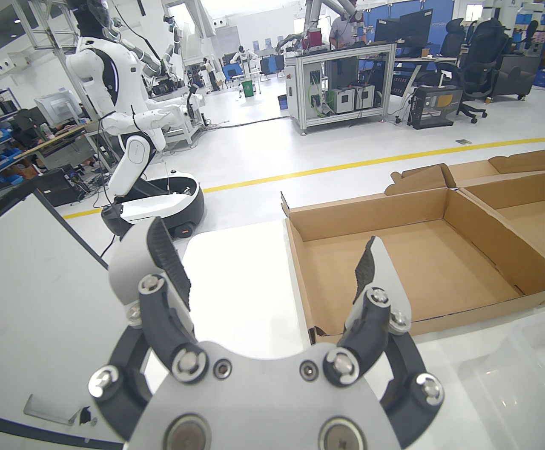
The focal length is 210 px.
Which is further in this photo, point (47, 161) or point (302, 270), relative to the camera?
point (47, 161)

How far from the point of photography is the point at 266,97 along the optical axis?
473.2 centimetres

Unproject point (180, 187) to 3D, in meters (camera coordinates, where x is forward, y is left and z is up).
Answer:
(1.670, 0.690, 0.336)

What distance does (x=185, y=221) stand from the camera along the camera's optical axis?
155.8 cm

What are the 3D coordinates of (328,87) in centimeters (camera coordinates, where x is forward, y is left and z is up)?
(288.1, -93.7, 204.3)

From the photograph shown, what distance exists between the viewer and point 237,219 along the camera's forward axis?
67.79 inches

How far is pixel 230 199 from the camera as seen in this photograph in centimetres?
196.2

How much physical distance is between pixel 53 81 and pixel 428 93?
6.476 meters

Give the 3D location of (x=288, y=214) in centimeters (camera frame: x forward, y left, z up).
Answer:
(40.6, -4.9, 2.7)

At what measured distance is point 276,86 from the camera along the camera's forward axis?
5.171 meters

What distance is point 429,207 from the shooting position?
385mm

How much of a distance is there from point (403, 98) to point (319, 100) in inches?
43.51

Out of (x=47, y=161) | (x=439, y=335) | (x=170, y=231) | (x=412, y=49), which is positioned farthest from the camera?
(x=47, y=161)

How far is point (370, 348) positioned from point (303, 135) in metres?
3.150

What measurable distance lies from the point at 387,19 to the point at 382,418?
3.977m

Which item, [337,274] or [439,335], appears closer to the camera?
[439,335]

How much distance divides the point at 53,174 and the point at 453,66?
553.1 centimetres

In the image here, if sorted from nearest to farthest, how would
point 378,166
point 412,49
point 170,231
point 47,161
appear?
point 170,231, point 378,166, point 412,49, point 47,161

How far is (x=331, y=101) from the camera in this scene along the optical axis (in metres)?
2.802

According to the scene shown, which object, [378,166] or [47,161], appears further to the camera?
[47,161]

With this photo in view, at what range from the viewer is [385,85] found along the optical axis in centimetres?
265.2

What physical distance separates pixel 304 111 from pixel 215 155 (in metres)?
1.367

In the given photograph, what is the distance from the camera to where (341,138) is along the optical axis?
257.3cm
